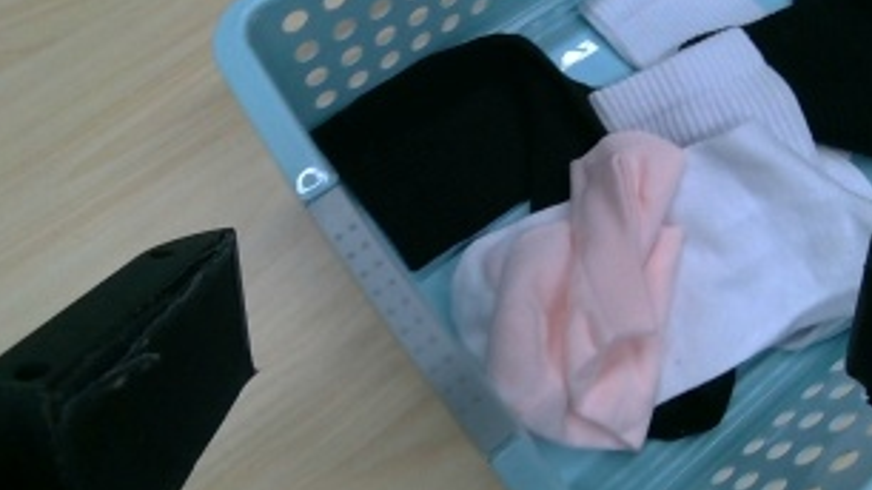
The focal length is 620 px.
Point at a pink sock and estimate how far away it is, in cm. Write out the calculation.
Location: (608, 286)
Endpoints: (559, 443), (609, 137)
Apparent size = √((609 − 559)² + (443 − 137)²) = 310 px
Physical size ≈ 11.1 cm
Distance = focal length × physical size ÷ apparent size = 620 × 11.1 ÷ 310 = 22.2 cm
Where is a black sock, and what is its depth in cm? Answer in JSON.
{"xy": [457, 141], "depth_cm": 25.1}
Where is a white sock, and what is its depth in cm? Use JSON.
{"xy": [756, 232], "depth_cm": 22.8}
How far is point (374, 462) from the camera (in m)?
0.22
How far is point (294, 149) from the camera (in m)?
0.17
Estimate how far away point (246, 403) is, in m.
0.23
